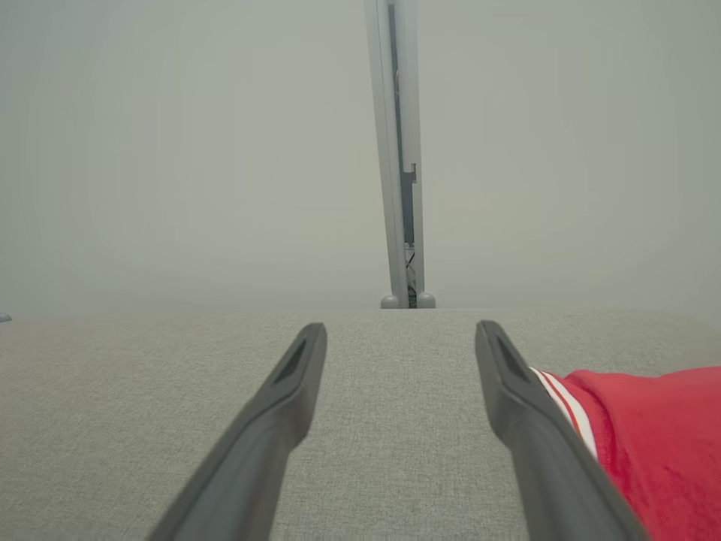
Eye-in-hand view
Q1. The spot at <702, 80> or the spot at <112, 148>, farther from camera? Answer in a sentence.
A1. Depth comparison of the spot at <702, 80> and the spot at <112, 148>: the farther is the spot at <112, 148>.

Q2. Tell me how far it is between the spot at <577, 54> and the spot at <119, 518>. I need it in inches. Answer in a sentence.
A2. The distance separating the spot at <577, 54> and the spot at <119, 518> is roughly 31.3 in.

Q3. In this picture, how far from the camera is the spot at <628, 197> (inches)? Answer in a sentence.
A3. In this image, the depth of the spot at <628, 197> is roughly 24.9 in.

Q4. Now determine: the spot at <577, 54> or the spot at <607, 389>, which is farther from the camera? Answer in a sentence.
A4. Checking the spot at <577, 54> against the spot at <607, 389>, the farther from the camera turns out to be the spot at <577, 54>.

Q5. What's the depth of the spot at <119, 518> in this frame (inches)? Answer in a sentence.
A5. The distance between the lens and the spot at <119, 518> is 9.5 in.

